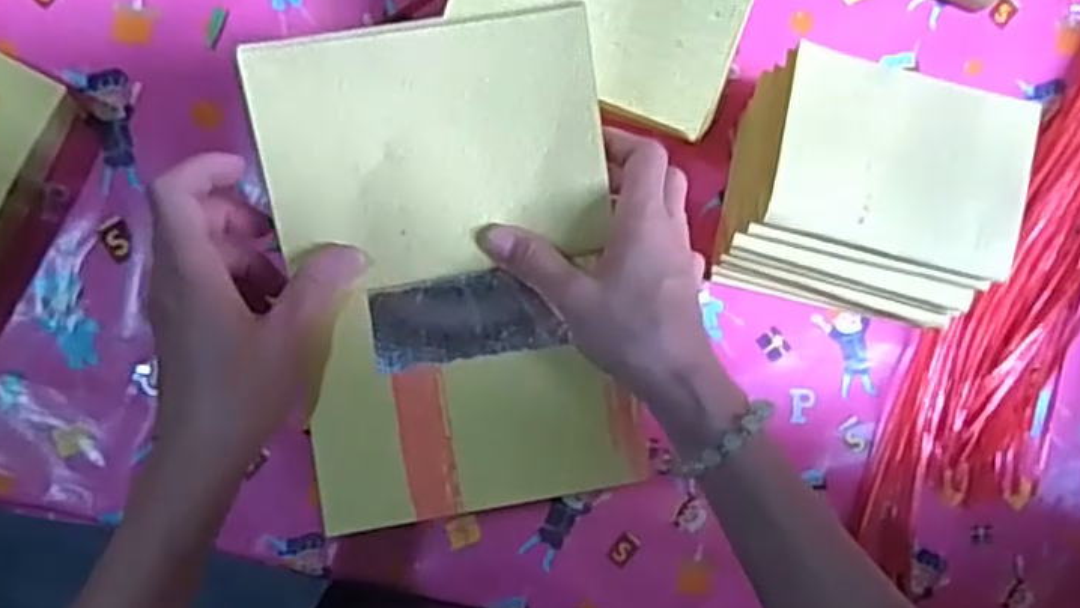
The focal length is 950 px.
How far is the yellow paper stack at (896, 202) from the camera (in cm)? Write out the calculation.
Edges: (732, 152), (1022, 223)
Physical size ≈ 18.9 cm
Size in pixels = √((1022 − 732)² + (223 − 152)²) = 299 px
Distance from the camera = focal length × physical size ÷ size in pixels = 950 × 18.9 ÷ 299 = 60.1 cm
